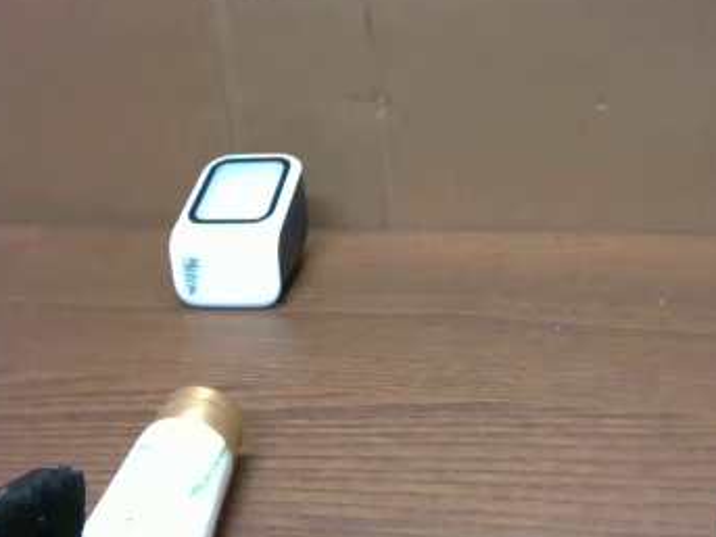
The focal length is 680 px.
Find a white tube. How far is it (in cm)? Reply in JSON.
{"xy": [147, 535], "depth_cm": 29.0}
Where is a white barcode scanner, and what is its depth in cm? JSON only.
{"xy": [239, 230], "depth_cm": 52.3}
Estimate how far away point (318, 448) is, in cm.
38.4
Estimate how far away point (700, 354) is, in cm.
44.2
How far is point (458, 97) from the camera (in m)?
0.60
